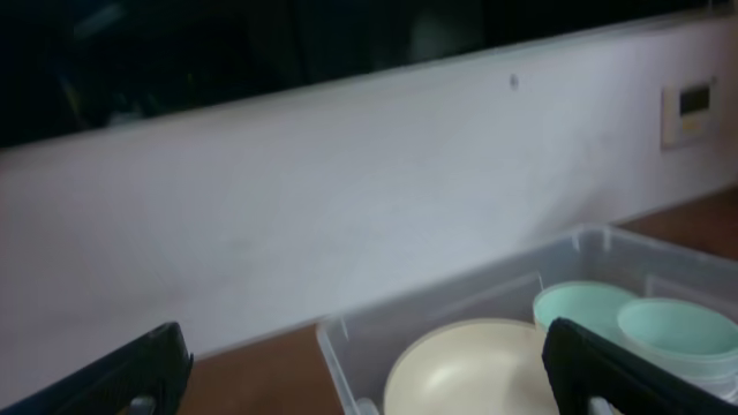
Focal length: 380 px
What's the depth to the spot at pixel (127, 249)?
about 57 cm

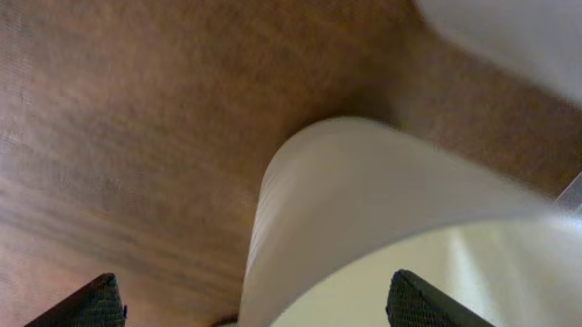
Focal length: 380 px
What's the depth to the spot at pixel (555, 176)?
about 15 cm

